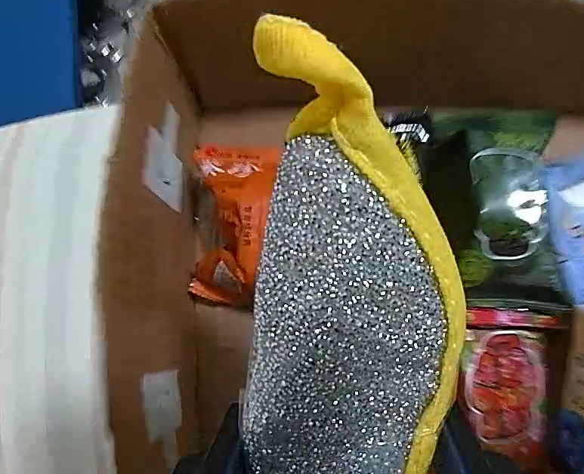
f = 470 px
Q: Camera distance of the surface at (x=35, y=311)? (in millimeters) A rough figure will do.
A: 295 mm
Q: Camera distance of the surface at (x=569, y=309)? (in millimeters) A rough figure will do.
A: 233 mm
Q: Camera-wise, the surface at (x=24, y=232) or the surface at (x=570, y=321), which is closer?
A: the surface at (x=570, y=321)
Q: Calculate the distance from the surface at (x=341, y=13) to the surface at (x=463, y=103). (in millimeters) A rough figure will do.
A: 122 mm
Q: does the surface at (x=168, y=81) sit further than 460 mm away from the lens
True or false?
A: false
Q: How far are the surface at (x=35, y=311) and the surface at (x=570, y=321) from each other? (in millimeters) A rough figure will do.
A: 355 mm
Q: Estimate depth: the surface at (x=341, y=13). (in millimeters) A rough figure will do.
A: 234 mm
